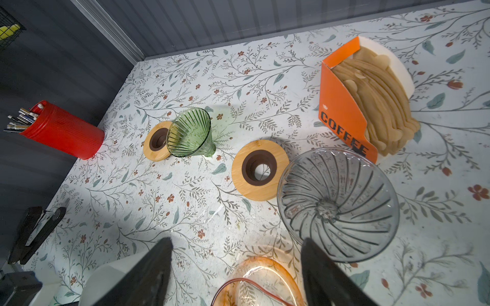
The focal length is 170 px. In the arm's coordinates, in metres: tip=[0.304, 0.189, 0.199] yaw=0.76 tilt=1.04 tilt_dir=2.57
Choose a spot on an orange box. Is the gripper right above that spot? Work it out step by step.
Orange box: at (341, 115)
Spot straight below the gripper: (283, 252)
Offset right in the picture: about 0.109 m
Offset up in the picture: about 0.153 m
Picture right, in the arm's axes = (cos(yaw), sin(yaw)) = (cos(0.76), sin(0.76)) = (0.725, 0.689)
Picture up, in the arm's axes = (-sin(yaw), cos(yaw)) = (-0.689, 0.725)
Move = offset right * picture right + offset up * picture up = 0.109 * (0.725, 0.689) + 0.153 * (-0.689, 0.725) = (-0.026, 0.186) m
Goal = tip + move = (0.304, 0.189) + (-0.026, 0.186) = (0.278, 0.375) m
Distance to move = sqrt((-0.026)^2 + 0.186^2) = 0.188 m
Lined up (within 0.02 m)? 0.188 >= 0.02, so no
